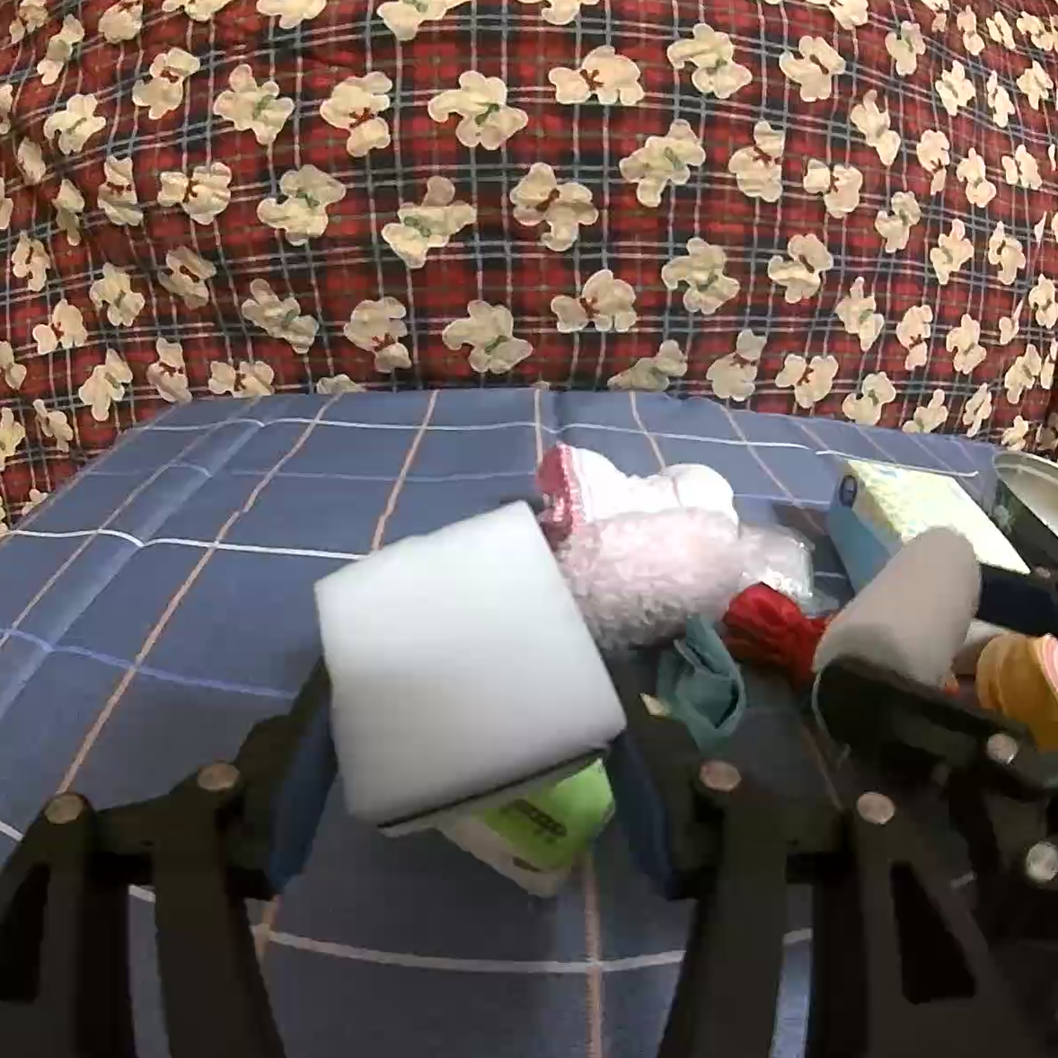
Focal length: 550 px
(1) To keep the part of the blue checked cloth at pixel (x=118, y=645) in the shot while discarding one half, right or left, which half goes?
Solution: Right.
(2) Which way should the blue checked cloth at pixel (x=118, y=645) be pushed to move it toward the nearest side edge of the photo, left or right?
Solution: Left.
